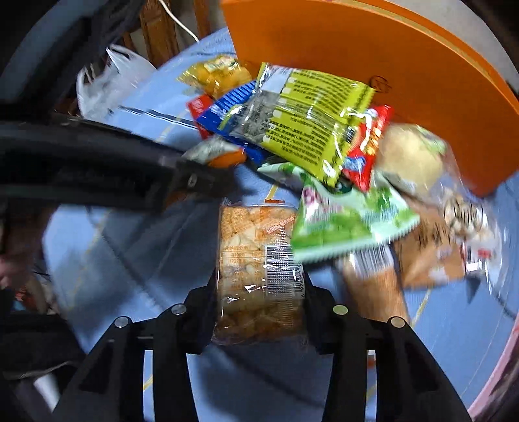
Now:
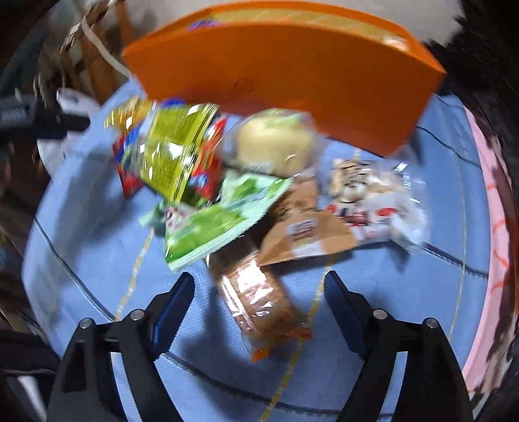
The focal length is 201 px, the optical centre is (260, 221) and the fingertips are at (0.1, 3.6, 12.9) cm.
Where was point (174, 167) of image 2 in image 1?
[327, 138]
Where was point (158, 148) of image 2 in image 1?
[302, 112]
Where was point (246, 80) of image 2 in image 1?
[386, 81]
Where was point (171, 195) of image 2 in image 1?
[320, 174]
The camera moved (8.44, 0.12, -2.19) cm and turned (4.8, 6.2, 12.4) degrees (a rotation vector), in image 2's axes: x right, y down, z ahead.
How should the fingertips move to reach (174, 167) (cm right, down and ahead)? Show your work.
Same point in image 1: (327, 138)
Lens distortion: too large to triangulate
Depth ≈ 14.3 cm
Right of the camera ≈ -6.8 cm
Down from the camera ≈ -4.3 cm
Offset = (right, down, depth) − fingertips = (-6.8, -4.3, 14.3) − (0.1, 3.6, 12.9) = (-6.9, -7.9, 1.4) cm
Between the fingers? no
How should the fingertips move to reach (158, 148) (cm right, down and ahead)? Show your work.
Same point in image 1: (302, 112)
Lens distortion: too large to triangulate
Depth ≈ 14.6 cm
Right of the camera ≈ -8.6 cm
Down from the camera ≈ -6.2 cm
Offset = (right, down, depth) − fingertips = (-8.6, -6.2, 14.6) − (0.1, 3.6, 12.9) = (-8.7, -9.8, 1.7) cm
Between the fingers? no
